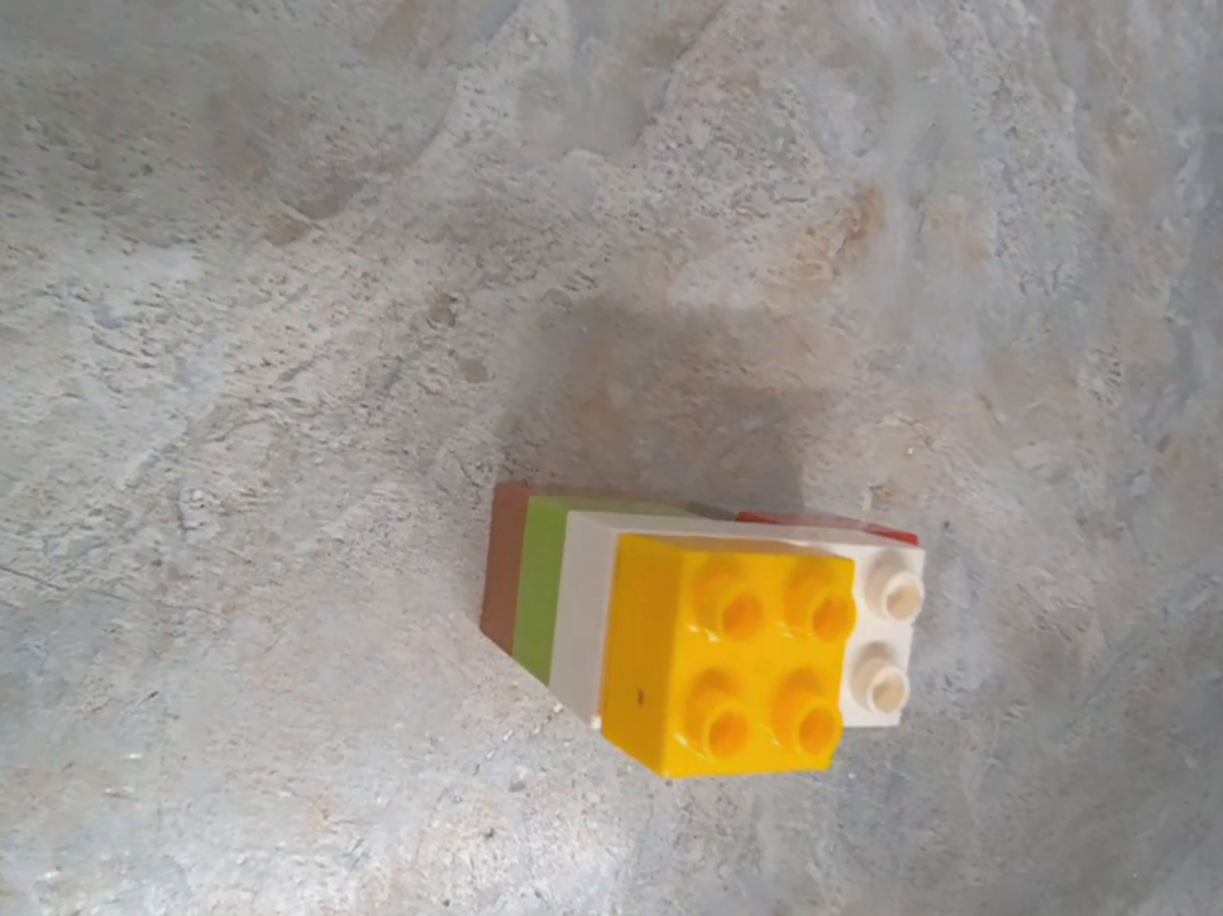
**Grasp planning: width of the yellow brick near [729, 623], in cm? Number only.**
3.5

**What is the depth value of the yellow brick near [729, 623], in cm? Number only.**
14.5

